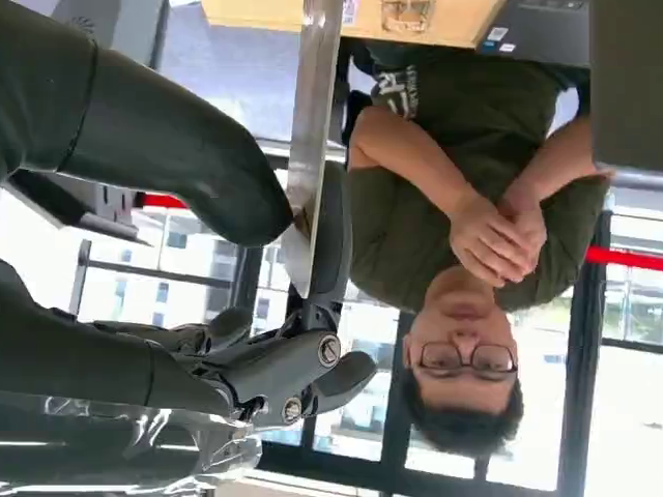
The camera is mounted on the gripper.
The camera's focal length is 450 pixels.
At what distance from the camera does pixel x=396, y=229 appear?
Around 88.6 cm
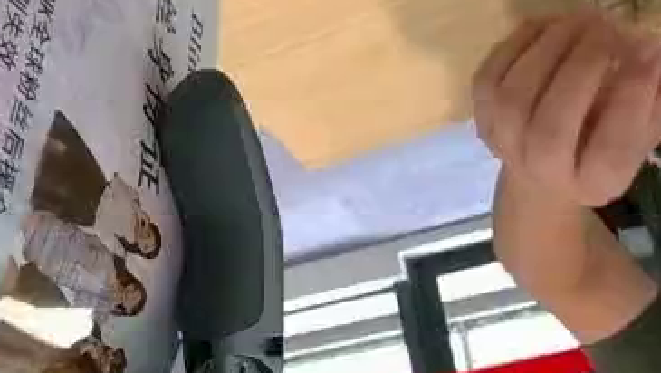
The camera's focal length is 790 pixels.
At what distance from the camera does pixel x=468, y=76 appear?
Around 54.8 cm
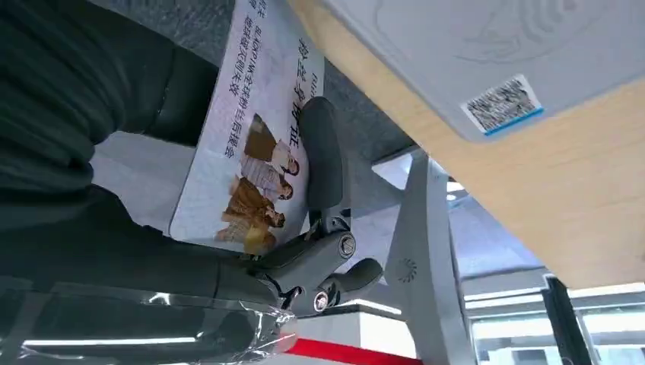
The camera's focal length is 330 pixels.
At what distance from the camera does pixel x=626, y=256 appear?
Around 35.8 cm
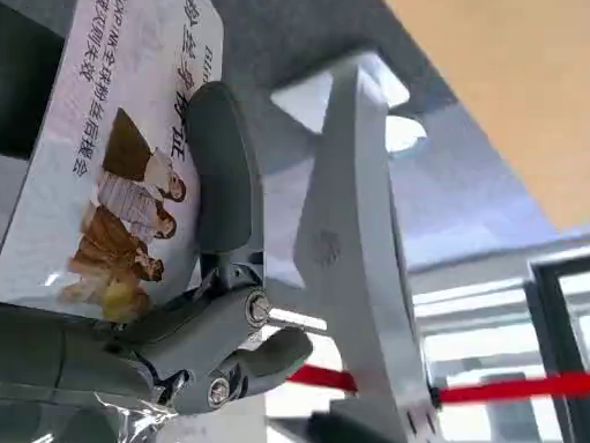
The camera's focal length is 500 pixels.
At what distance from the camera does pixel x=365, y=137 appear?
Around 135.7 cm
